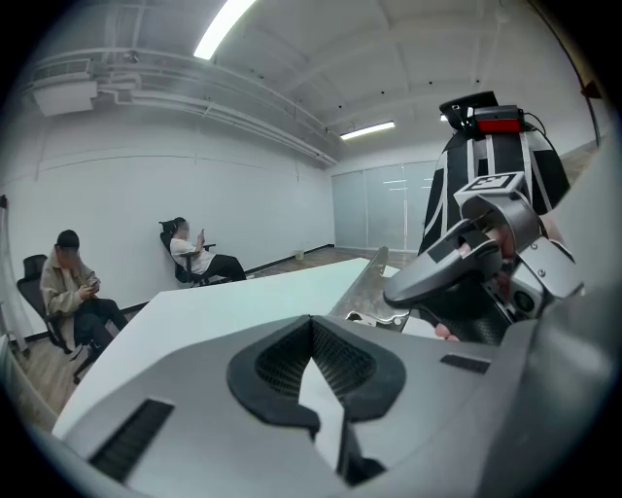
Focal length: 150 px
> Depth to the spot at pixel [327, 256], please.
Maybe 3864 millimeters.
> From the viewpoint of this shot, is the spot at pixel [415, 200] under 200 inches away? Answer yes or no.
Yes.
